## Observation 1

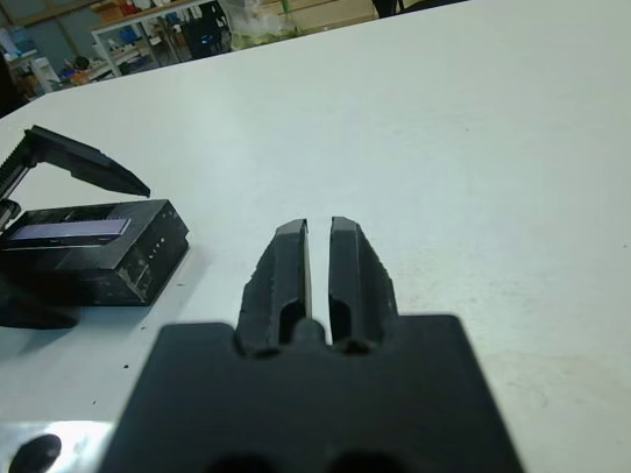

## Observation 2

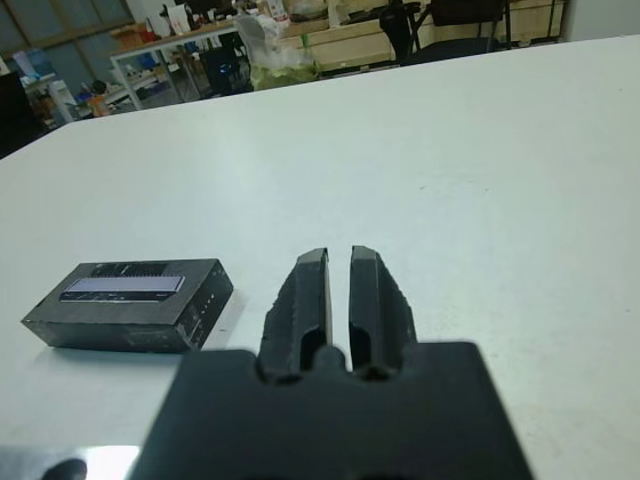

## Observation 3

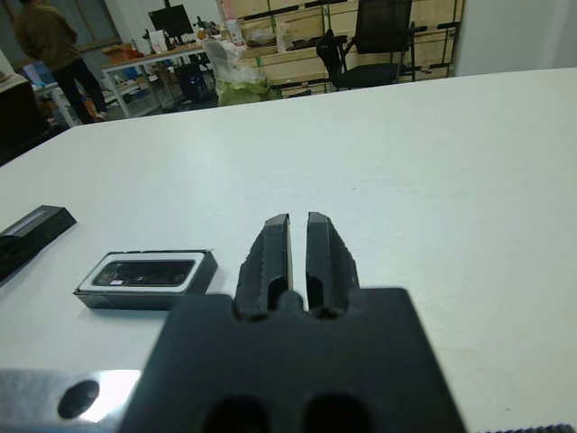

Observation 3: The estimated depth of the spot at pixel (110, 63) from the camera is 3360 mm.
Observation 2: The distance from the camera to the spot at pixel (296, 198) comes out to 310 mm.
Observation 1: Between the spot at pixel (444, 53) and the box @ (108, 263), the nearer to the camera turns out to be the box @ (108, 263).
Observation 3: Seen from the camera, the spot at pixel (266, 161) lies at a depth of 396 mm.
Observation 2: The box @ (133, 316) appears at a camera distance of 192 mm.
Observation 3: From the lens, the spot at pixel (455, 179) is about 285 mm away.
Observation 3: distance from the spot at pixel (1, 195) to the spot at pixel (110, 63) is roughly 4007 mm
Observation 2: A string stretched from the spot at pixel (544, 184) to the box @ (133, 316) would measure 286 mm.
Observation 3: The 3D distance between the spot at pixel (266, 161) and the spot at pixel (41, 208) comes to 301 mm.
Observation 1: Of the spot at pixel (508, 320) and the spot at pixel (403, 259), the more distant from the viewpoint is the spot at pixel (403, 259).
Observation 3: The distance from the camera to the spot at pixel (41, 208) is 342 mm.
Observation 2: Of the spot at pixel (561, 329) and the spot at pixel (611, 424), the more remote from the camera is the spot at pixel (561, 329).
